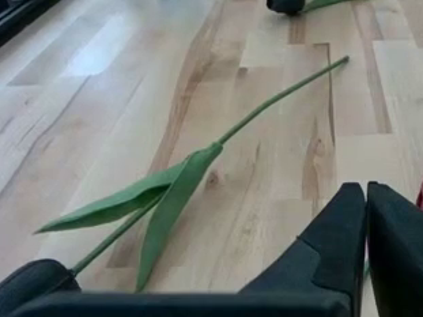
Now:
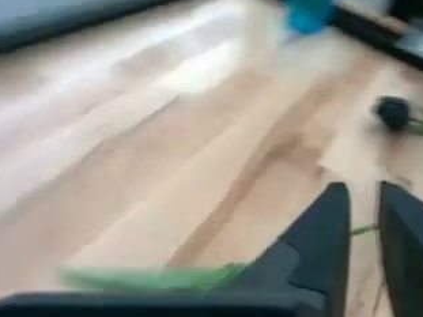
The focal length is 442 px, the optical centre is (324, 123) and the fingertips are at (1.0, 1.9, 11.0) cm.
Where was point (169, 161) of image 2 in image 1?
[100, 129]
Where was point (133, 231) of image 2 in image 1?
[99, 182]
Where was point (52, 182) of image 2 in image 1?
[5, 189]
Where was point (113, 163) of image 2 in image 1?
[51, 152]
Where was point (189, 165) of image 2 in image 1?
[120, 124]
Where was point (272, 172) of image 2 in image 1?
[200, 90]
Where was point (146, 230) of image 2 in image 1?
[109, 177]
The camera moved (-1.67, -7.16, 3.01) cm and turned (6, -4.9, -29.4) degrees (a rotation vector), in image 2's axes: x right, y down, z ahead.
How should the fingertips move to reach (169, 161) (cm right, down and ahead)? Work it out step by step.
Same point in image 1: (100, 129)
Lens distortion: small
Corrected for the turn = (100, 129) rotated by (-6, 4.9, 29.4) degrees = (158, 75)
Parallax in y = 75 - 161 = -86 px
Pixels from centre = 75 - 123 = -48 px
Depth = (focal length · move down - pixels from centre · move ahead) / parallax = (442 · (-7.16) - (-48) · 3.01) / (-86) = (-3164.72 - (-144.48)) / (-86) = -3020.24 / (-86) = 35.1 cm
Right of the camera = (x - centre x) · depth / focal length = (169 - 324) · 35.1 / 442 = -12.3 cm
Down from the camera = (y - centre y) · depth / focal length = (161 - 123) · 35.1 / 442 = 3.0 cm
From the fingertips = (right, down, depth) - fingertips = (-12.3, 3.0, 35.1) - (1.0, 1.9, 11.0) = (-13.3, 1.1, 24.1) cm
Between the fingers? no
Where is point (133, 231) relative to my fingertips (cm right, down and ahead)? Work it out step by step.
Same point in image 1: (99, 182)
Lens distortion: small
Corrected for the turn = (99, 182) rotated by (-6, 4.9, 29.4) degrees = (131, 119)
Parallax in y = 119 - 231 = -112 px
Pixels from centre = 119 - 123 = -4 px
Depth = (focal length · move down - pixels from centre · move ahead) / parallax = (442 · (-7.16) - (-4) · 3.01) / (-112) = (-3164.72 - (-12.04)) / (-112) = -3152.68 / (-112) = 28.1 cm
Right of the camera = (x - centre x) · depth / focal length = (133 - 324) · 28.1 / 442 = -12.1 cm
Down from the camera = (y - centre y) · depth / focal length = (231 - 123) · 28.1 / 442 = 6.9 cm
From the fingertips = (right, down, depth) - fingertips = (-12.1, 6.9, 28.1) - (1.0, 1.9, 11.0) = (-13.1, 5.0, 17.1) cm
Between the fingers? no
